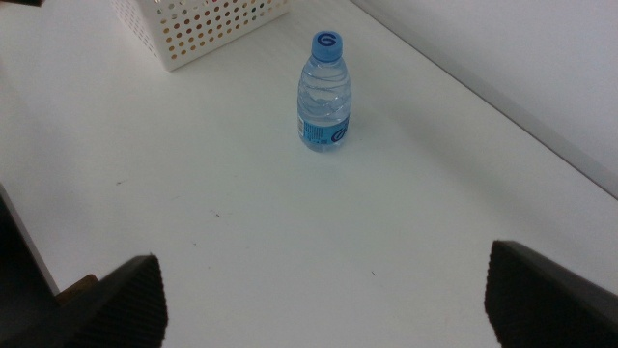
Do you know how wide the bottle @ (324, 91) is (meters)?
Roughly 0.061 m
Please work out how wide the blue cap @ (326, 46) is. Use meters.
Roughly 0.031 m
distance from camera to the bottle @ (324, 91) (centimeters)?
Roughly 49.0 cm
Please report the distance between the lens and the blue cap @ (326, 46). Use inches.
Roughly 17.8 in
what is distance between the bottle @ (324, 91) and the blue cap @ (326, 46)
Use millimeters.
Roughly 54 mm
